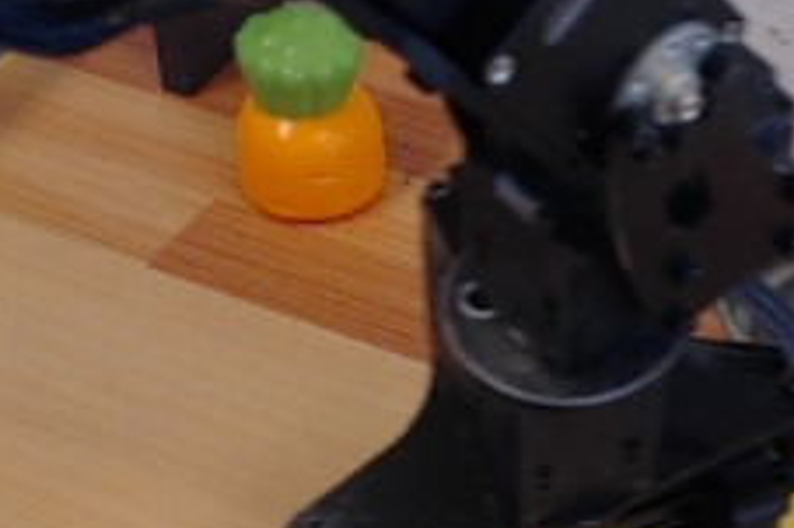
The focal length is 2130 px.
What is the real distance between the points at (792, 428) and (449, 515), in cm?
6.9
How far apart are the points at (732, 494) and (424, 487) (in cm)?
5.9
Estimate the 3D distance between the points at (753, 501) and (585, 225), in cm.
10.0
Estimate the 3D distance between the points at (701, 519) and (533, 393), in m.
0.079
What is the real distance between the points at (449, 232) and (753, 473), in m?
0.080
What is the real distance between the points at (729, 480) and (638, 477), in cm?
2.8
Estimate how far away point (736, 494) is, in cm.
39.7
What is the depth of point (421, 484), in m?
0.377
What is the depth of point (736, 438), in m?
0.386
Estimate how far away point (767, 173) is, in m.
0.319
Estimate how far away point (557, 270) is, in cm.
31.8
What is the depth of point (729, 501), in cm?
39.9
